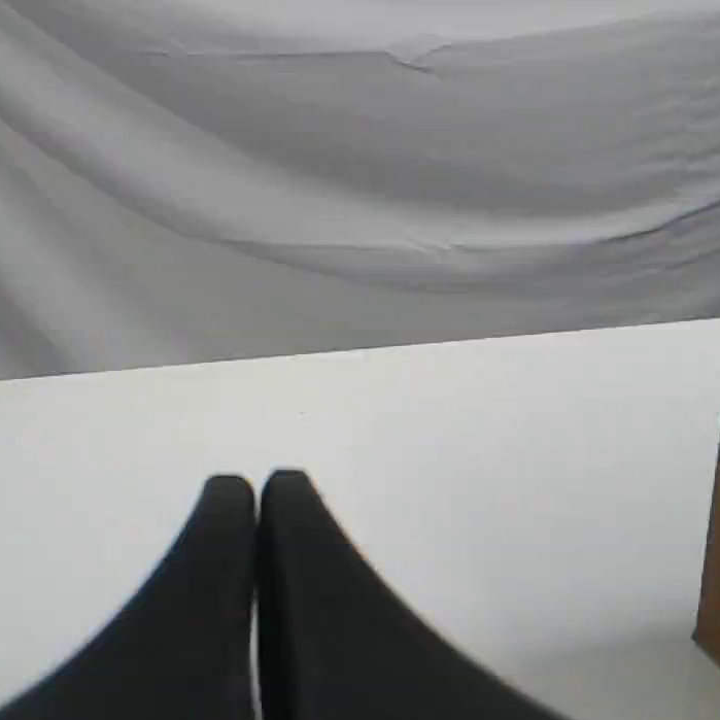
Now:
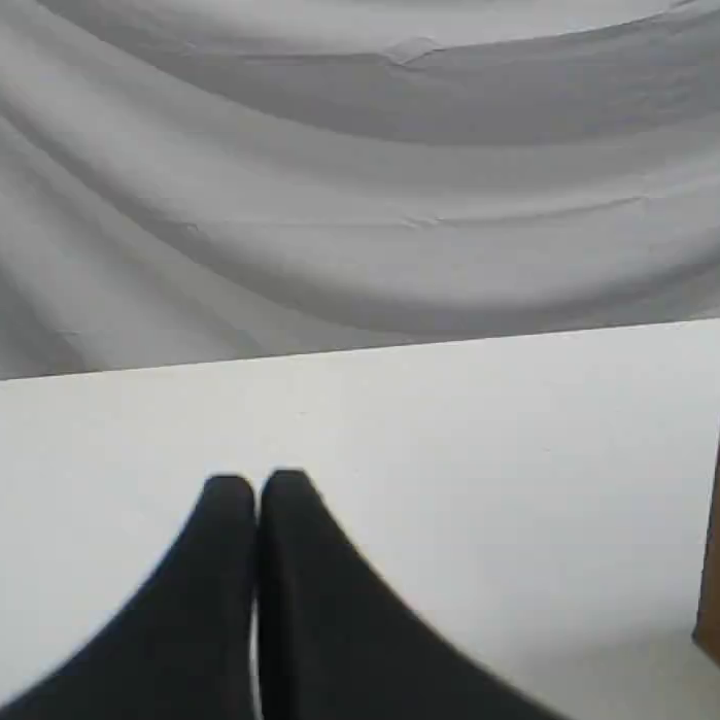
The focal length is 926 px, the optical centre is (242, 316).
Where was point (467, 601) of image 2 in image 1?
[465, 601]
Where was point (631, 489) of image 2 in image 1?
[630, 489]
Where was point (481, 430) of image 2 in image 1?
[479, 430]
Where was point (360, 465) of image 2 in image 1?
[358, 465]
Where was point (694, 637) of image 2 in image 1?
[694, 637]
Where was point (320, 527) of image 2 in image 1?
on the gripper
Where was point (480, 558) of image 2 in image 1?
[479, 559]
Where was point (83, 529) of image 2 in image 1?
[81, 530]
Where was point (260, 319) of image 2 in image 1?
[257, 319]
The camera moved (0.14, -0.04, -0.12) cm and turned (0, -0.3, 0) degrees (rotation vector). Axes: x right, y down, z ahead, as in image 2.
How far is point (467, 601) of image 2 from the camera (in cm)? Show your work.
In image 1: (465, 601)
Lens distortion: small
With the camera's turn undone = (465, 601) rotated by (0, 0.3, 0) degrees = (470, 601)
Parallax in x = 470 - 467 = 3 px, too small to triangulate
Depth by eye ≈ 42.9 cm
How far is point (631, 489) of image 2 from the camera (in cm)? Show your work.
In image 1: (630, 489)
Lens distortion: small
With the camera's turn undone = (630, 489) rotated by (0, 0.3, 0) degrees = (636, 489)
Parallax in x = 636 - 631 = 5 px, too small to triangulate
Depth by eye ≈ 49.9 cm
